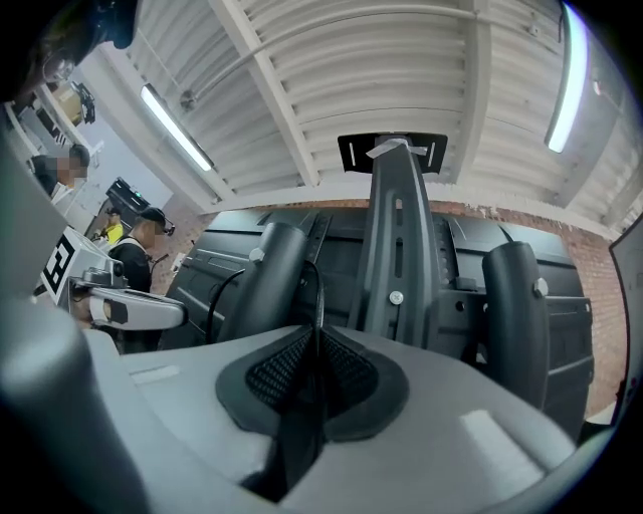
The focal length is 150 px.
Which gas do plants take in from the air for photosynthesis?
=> Carbon dioxide
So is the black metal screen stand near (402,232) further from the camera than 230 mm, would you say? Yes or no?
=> no
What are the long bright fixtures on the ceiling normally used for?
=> They are used to light up the room.
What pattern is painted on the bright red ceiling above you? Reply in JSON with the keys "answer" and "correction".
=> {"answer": null, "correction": "The ceiling is white, not red, and it has ribbed panels with no painted pattern visible."}
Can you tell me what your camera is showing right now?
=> I see the back of a large dark screen on a black metal stand in a room with a white ribbed ceiling and brick walls, with a few people off to the left.
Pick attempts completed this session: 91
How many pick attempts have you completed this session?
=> 91 pick attempts
